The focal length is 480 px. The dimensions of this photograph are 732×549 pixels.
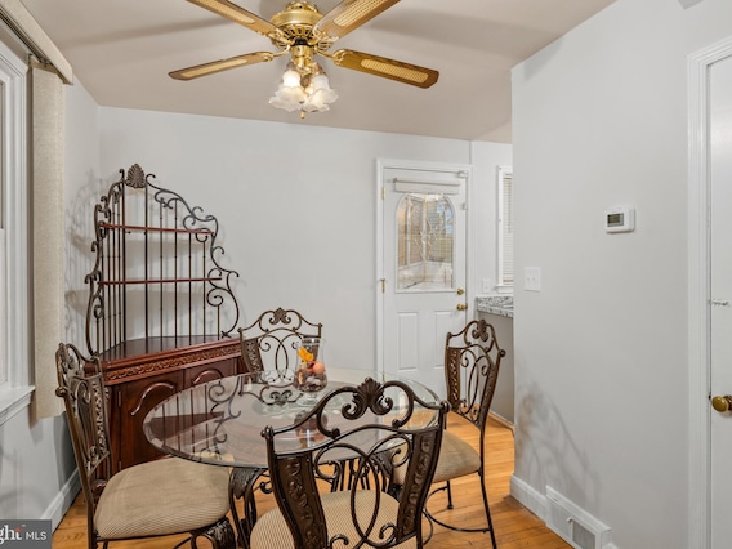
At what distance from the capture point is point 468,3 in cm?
198

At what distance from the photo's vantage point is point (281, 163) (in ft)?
12.2

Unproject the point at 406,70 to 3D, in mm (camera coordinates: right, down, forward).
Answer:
(162, -815, 1907)

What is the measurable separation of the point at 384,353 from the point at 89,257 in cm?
226

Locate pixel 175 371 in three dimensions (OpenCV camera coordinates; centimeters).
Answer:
(-114, 58, 289)

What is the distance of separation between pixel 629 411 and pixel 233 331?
266cm

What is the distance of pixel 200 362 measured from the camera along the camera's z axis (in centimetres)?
304

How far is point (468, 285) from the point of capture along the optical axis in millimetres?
4237

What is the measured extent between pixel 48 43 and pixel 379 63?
1491 millimetres

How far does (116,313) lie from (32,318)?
1.00m

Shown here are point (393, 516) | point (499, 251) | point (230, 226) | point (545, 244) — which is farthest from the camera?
point (499, 251)

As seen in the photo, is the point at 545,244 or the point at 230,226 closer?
the point at 545,244

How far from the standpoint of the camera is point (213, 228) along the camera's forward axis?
3.57 metres

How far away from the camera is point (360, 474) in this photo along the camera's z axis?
4.30 feet

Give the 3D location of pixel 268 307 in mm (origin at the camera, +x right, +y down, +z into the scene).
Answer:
(-752, 254, 3718)

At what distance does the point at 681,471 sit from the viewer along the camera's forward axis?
1722 mm

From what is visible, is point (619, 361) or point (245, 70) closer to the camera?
point (619, 361)

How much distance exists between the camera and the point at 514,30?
2.21m

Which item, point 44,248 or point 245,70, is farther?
point 245,70

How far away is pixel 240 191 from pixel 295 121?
2.24ft

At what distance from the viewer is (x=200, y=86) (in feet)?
9.74

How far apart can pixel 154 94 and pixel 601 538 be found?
3.46 metres

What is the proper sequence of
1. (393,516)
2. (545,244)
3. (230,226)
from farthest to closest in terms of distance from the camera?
(230,226)
(545,244)
(393,516)
